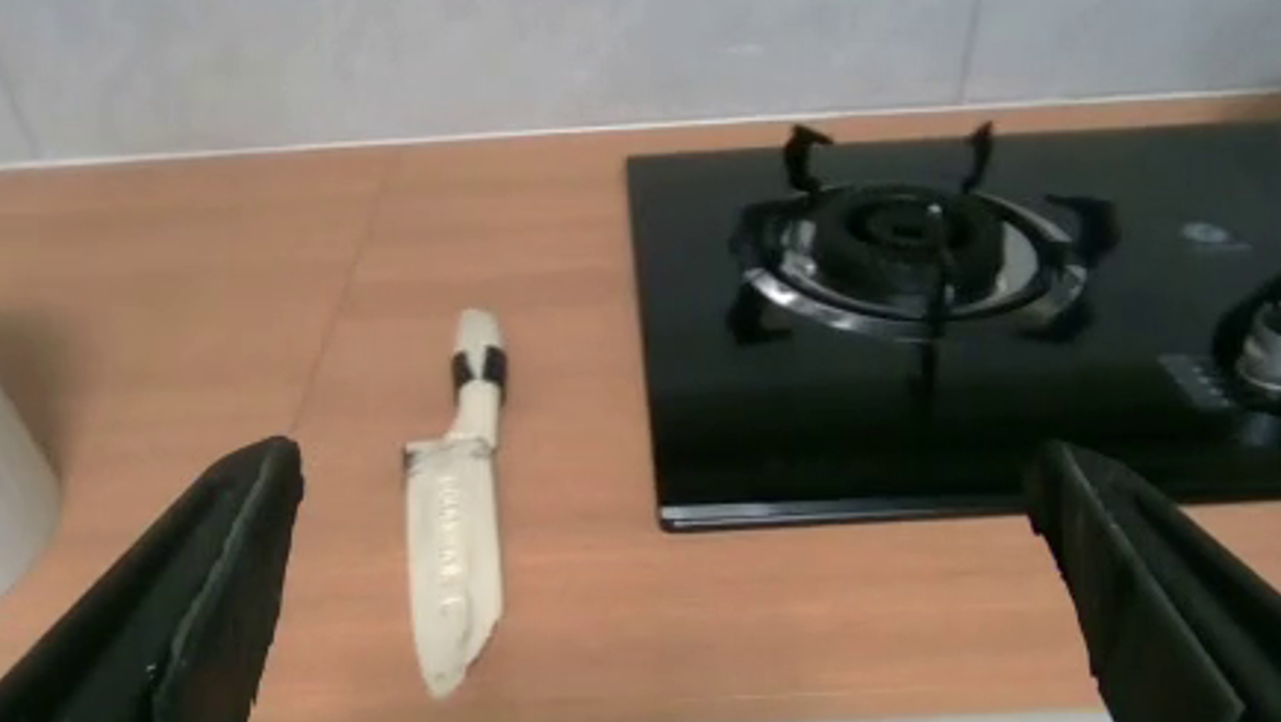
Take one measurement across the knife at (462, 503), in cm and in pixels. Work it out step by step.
Real span ≈ 4.3 cm
Opposite edges: (403, 502), (494, 504)
Span in the image = √((494 − 403)² + (504 − 502)²) = 91 px
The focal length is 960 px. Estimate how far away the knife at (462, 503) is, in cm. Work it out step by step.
Distance = focal length × real span ÷ span in the image = 960 × 4.3 ÷ 91 = 45.4 cm
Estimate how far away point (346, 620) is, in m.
0.406
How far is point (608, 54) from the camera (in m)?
0.810
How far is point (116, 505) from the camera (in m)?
0.464
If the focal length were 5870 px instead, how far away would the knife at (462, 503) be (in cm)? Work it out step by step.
Distance = focal length × real span ÷ span in the image = 5870 × 4.3 ÷ 91 = 277.4 cm
